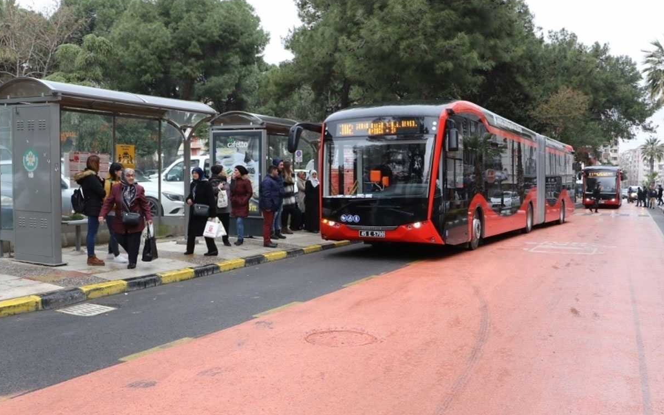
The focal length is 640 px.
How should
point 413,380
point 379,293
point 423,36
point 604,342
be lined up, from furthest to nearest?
point 423,36
point 379,293
point 604,342
point 413,380

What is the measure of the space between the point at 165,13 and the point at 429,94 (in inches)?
696

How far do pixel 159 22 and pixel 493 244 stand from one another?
2420cm

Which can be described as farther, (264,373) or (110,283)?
(110,283)

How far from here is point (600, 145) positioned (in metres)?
46.9

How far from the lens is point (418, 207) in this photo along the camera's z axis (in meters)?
12.1

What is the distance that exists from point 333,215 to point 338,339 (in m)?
6.52

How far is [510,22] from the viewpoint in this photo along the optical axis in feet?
77.7

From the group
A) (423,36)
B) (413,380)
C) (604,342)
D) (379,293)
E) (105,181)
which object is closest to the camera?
(413,380)

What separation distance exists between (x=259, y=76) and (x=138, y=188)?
27341 mm

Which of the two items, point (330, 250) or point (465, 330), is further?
point (330, 250)

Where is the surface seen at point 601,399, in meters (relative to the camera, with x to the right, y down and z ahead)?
(2.05, 1.46, 4.84)

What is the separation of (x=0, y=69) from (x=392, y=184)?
23443 millimetres

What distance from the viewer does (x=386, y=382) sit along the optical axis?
519cm

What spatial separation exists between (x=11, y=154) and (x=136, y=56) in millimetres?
23784

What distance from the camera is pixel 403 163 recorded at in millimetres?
12400

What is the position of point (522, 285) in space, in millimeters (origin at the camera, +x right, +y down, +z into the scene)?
(2933, 1191, 9785)

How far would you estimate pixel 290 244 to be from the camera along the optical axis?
578 inches

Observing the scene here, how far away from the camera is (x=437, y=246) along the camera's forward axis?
15.0m

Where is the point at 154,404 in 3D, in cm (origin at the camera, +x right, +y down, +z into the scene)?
(-129, 144, 467)

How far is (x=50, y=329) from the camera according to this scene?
704 cm

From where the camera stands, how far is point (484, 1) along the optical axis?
71.8ft
